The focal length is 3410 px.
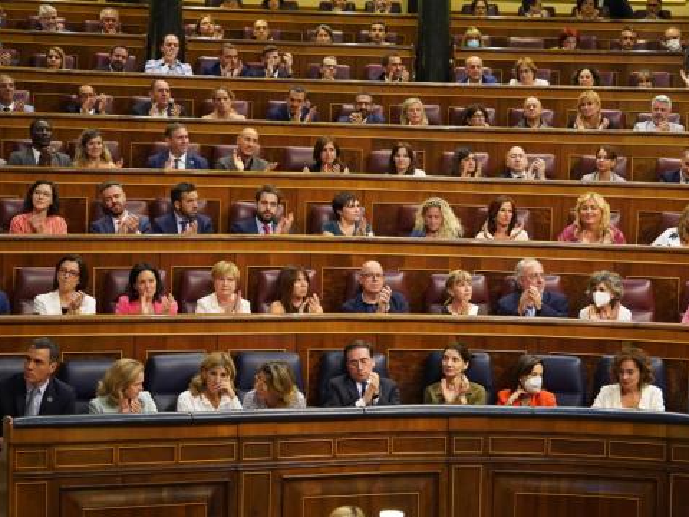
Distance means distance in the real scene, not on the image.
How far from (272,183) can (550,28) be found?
30.2 feet

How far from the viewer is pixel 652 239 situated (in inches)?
634

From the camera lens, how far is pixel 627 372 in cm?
1213

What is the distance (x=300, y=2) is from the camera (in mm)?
30350

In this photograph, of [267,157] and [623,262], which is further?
[267,157]

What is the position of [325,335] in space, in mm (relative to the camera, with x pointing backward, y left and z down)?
(-13033, 74, 294)

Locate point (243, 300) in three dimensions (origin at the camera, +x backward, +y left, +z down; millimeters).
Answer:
(-13716, 407, 170)

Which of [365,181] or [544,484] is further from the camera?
[365,181]

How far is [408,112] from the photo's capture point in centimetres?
1811

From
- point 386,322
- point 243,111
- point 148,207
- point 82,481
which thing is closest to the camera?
point 82,481

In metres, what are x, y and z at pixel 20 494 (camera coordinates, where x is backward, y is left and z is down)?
(-9.56, 0.91, 0.66)

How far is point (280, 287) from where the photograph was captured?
45.2ft

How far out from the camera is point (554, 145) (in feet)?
58.6

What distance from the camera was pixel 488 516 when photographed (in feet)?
33.7

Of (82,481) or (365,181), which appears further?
(365,181)

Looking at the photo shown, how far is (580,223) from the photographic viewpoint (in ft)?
49.6

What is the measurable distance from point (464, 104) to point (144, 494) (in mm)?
10182

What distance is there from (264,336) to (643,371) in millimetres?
1563

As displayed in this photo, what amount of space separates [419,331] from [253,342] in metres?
0.66

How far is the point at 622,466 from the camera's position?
10304 mm

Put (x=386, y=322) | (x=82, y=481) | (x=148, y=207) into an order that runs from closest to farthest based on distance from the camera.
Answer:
(x=82, y=481) < (x=386, y=322) < (x=148, y=207)

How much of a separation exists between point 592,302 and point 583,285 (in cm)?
81

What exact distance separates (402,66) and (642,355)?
28.9 ft
